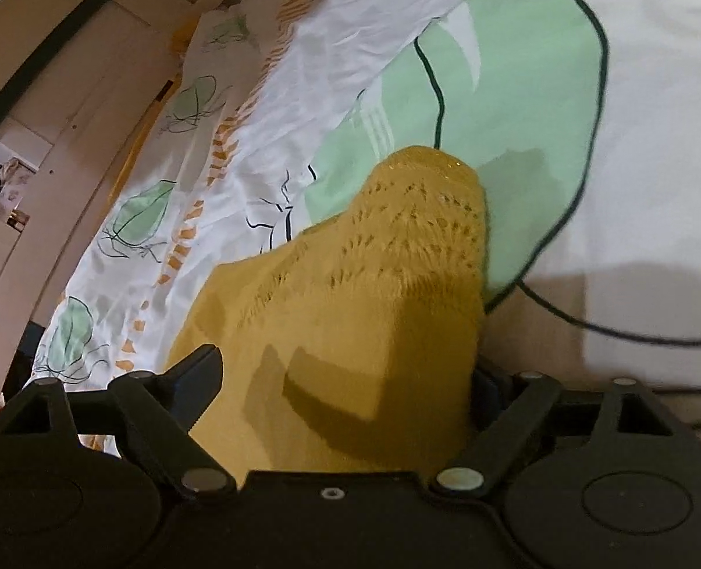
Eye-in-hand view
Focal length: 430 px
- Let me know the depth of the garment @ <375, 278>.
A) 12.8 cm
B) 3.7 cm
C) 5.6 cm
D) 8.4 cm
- A
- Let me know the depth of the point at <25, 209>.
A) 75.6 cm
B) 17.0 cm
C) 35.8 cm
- A
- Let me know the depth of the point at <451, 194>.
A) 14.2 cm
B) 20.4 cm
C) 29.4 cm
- A
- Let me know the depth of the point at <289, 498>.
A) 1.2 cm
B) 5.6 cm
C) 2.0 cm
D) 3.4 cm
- B
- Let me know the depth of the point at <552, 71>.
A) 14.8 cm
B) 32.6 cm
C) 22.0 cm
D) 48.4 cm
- A
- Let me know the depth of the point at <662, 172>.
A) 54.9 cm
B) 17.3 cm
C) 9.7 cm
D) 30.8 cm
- C
